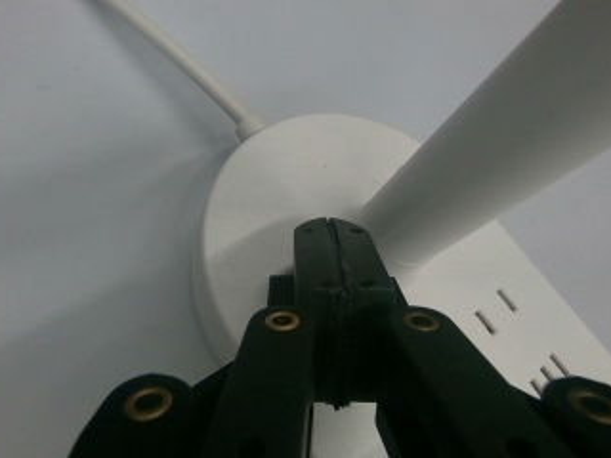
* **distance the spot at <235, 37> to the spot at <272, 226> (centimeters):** 11.5
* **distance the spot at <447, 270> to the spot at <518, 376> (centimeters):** 3.5
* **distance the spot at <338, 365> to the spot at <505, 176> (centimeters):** 4.5
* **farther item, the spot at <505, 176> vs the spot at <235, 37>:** spot at <235, 37>
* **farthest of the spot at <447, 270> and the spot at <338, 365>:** spot at <447, 270>
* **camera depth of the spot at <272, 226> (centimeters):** 11.4
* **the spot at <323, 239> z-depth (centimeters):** 9.0
